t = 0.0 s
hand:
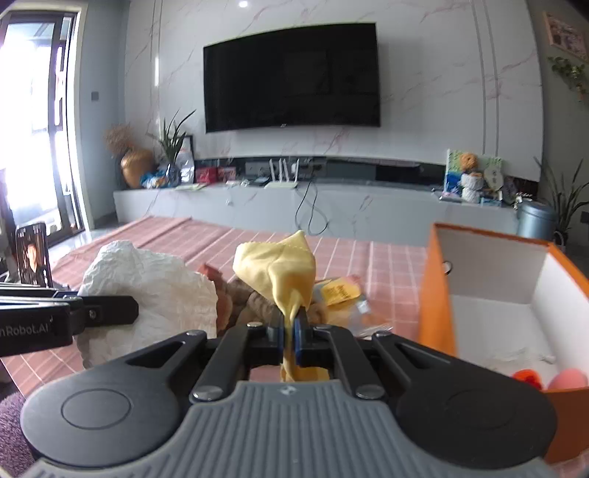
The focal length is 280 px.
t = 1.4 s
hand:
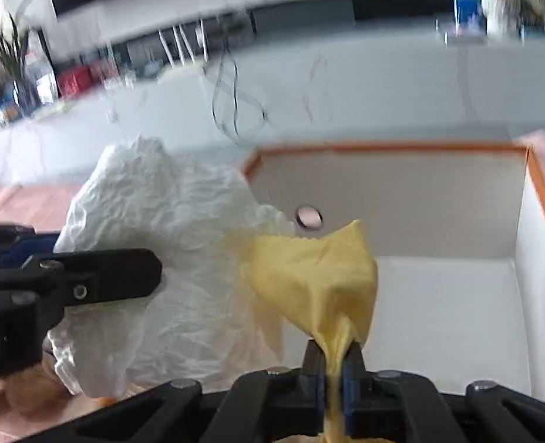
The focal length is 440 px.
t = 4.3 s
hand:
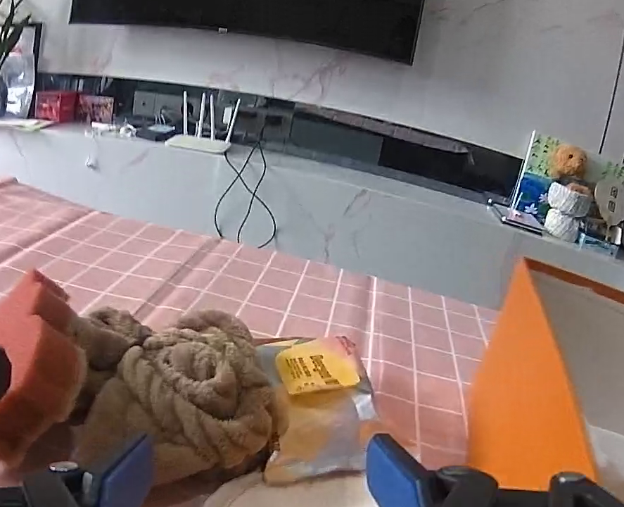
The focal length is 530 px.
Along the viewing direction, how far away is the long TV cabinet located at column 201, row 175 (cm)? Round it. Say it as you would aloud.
one hundred fifty-four centimetres
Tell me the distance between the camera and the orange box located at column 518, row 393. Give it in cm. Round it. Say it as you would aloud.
twenty-five centimetres
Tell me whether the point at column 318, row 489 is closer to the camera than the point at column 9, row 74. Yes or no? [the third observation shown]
yes
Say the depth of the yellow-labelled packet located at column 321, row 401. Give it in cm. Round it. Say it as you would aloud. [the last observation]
twenty-nine centimetres
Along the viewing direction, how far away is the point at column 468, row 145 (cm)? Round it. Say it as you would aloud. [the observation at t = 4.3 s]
one hundred sixty-four centimetres
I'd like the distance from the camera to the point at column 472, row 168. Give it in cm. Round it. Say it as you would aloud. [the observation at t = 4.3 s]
one hundred sixty-six centimetres
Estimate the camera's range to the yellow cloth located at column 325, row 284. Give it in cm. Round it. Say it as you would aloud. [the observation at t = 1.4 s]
fifteen centimetres
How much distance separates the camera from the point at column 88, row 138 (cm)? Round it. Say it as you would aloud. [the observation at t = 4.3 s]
one hundred fifty-six centimetres
